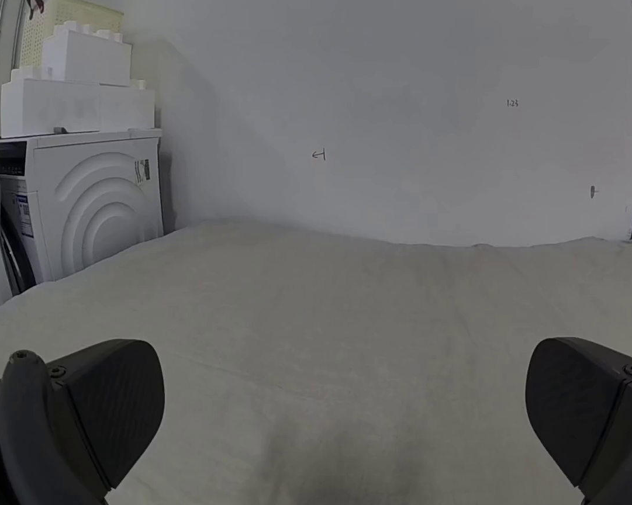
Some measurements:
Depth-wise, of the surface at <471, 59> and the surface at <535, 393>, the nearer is the surface at <535, 393>.
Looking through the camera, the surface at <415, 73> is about 918 mm away.
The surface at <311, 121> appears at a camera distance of 1059 mm.
